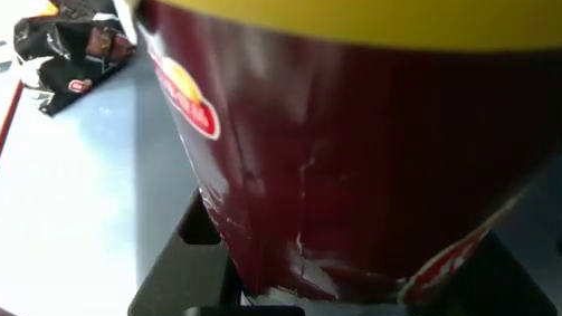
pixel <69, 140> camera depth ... 371 mm
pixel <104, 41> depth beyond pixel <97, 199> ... 73 mm
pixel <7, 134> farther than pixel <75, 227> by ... 85 mm
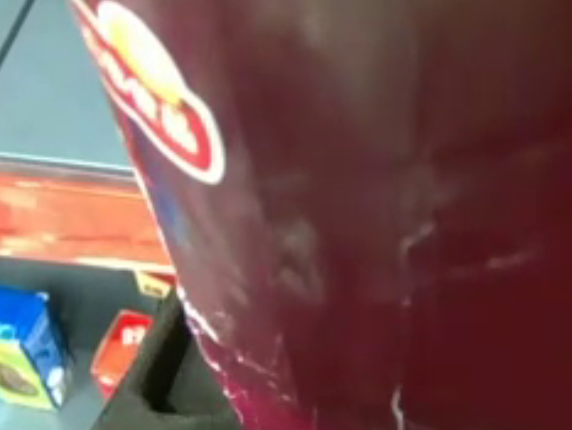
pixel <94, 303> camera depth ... 716 mm
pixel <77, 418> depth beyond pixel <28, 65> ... 285 mm
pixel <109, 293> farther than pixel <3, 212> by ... 325 mm
